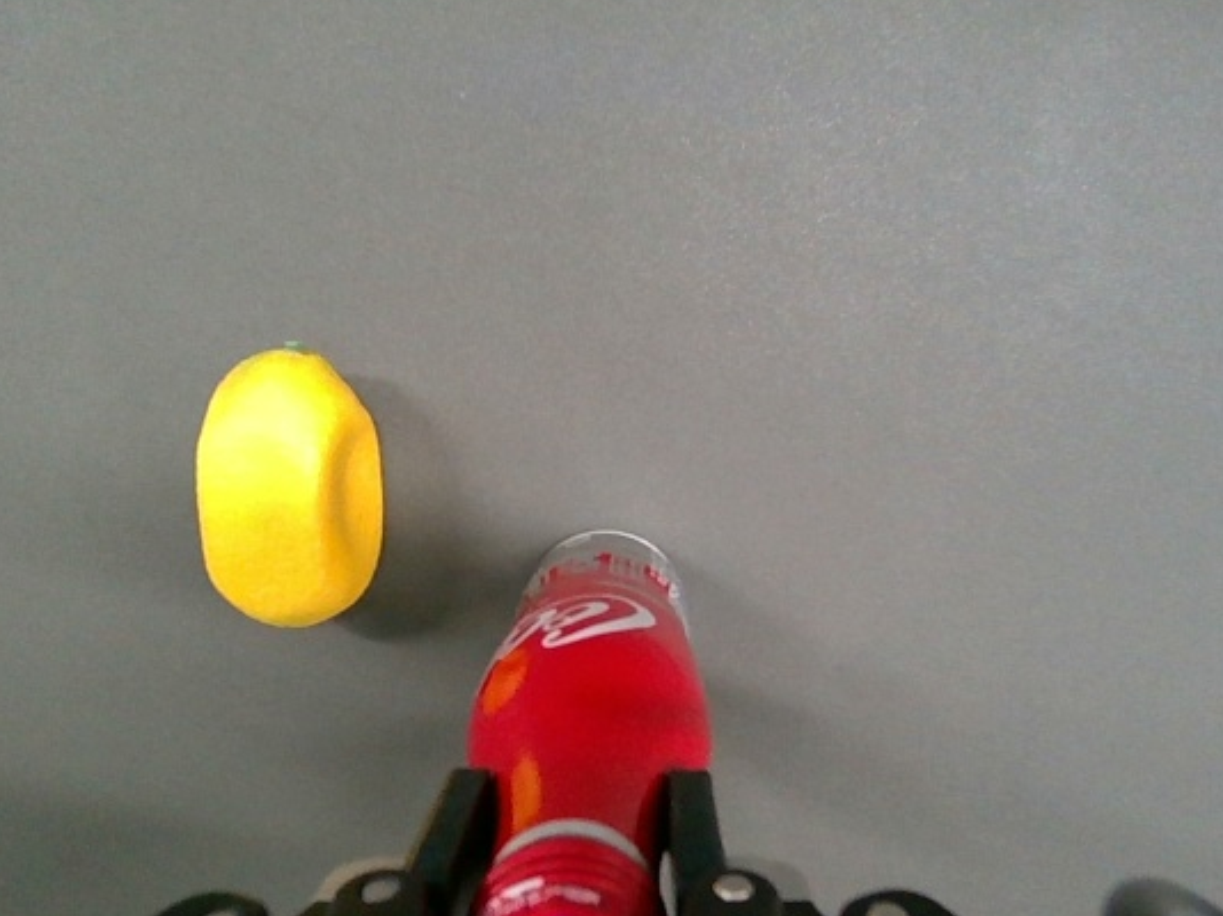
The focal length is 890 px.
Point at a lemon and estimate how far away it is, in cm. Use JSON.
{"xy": [287, 459], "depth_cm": 22.1}
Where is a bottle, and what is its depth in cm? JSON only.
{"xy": [594, 704], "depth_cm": 14.6}
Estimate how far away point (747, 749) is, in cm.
28.5
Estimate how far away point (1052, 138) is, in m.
0.251
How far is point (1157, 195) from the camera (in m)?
0.252
